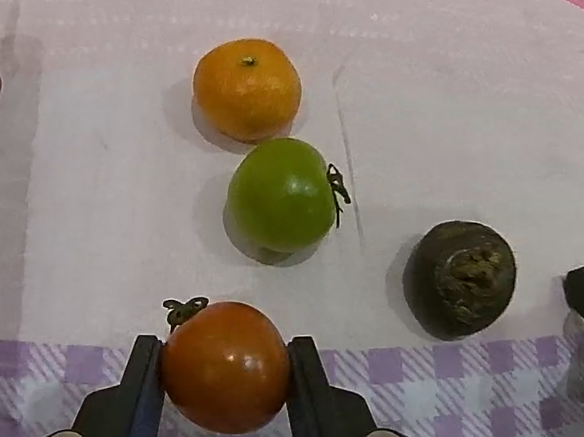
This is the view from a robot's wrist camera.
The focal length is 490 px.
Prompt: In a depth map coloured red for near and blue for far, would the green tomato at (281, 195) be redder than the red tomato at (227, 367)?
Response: no

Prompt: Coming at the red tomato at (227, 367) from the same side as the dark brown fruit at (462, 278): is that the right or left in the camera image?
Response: right

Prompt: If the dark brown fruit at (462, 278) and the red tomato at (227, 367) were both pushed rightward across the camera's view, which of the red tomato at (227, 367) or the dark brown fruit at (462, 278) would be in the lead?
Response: the dark brown fruit

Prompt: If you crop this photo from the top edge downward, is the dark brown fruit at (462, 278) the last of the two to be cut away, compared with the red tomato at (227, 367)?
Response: no

